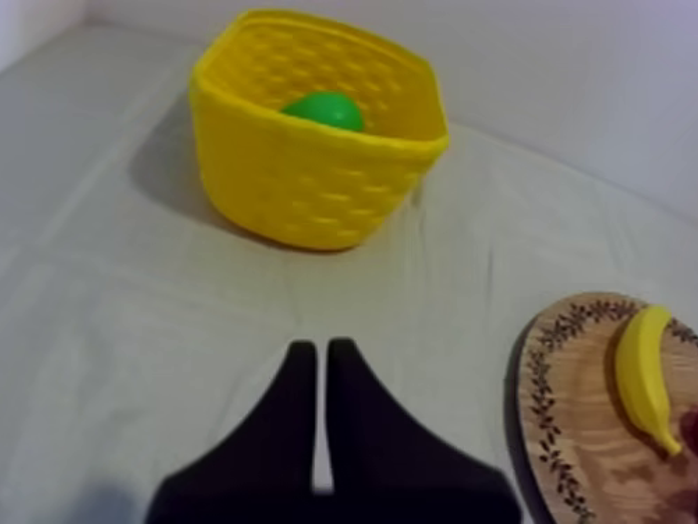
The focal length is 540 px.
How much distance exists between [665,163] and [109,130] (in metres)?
0.722

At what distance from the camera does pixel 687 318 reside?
1.710ft

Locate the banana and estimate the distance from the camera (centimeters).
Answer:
[645,375], 37.6 centimeters

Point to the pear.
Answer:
(321, 110)

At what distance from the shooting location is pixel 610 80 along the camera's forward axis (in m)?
0.622

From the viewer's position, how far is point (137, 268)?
1.206ft

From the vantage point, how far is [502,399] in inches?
14.54

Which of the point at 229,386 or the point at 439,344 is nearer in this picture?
the point at 229,386

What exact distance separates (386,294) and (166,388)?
0.613ft

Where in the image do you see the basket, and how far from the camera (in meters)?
[307, 183], 0.368 meters

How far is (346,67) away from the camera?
526mm

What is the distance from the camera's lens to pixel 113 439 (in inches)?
10.55

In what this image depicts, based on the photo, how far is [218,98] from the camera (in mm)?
338

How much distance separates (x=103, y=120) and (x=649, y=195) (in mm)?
734

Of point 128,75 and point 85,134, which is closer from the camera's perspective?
point 85,134

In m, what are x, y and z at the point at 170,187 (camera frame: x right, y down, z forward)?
(-0.152, -0.064, 0.440)

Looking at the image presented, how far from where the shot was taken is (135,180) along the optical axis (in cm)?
43.6

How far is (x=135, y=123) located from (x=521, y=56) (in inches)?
18.45

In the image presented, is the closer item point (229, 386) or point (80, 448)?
point (80, 448)

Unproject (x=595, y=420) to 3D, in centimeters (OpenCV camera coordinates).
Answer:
(19.1, 12.0, 37.2)
